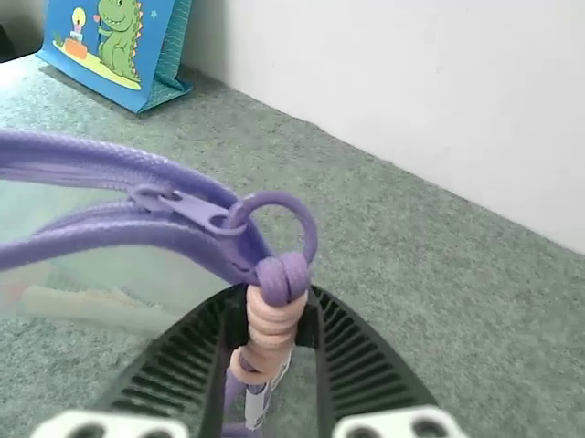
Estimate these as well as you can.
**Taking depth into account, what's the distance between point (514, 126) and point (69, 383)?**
16.0 in.

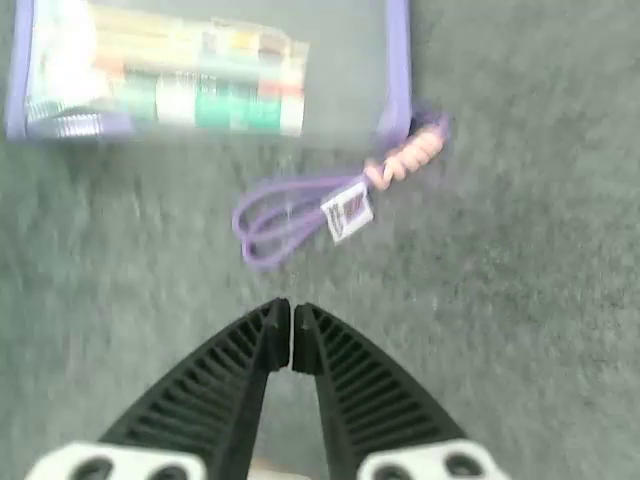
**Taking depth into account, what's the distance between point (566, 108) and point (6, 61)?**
13.3 in.

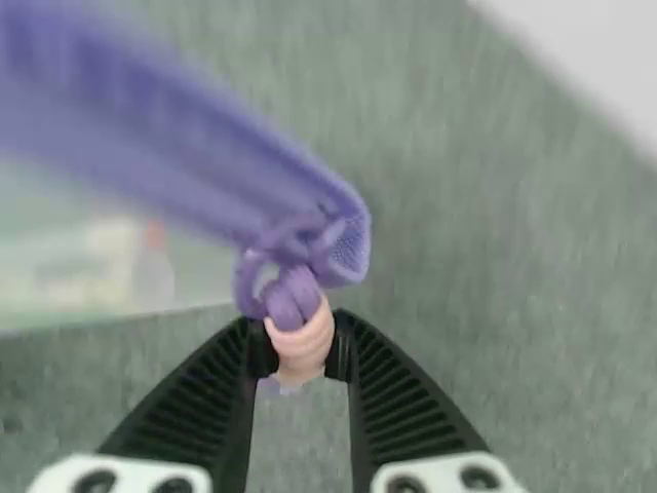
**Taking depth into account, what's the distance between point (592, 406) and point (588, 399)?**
0.2 in.

